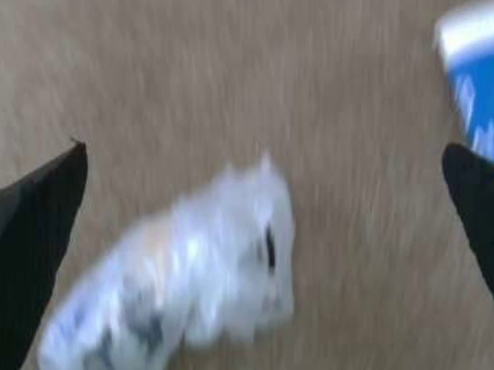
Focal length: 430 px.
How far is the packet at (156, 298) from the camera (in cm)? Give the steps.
Actual size ≈ 15.8 cm
Opposite edges: (37, 363), (294, 225)
Apparent size = √((294 − 37)² + (363 − 225)²) = 292 px
Depth = focal length × actual size ÷ apparent size = 430 × 15.8 ÷ 292 = 23.3 cm
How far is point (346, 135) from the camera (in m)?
0.306
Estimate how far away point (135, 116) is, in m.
0.329
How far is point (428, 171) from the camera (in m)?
0.292
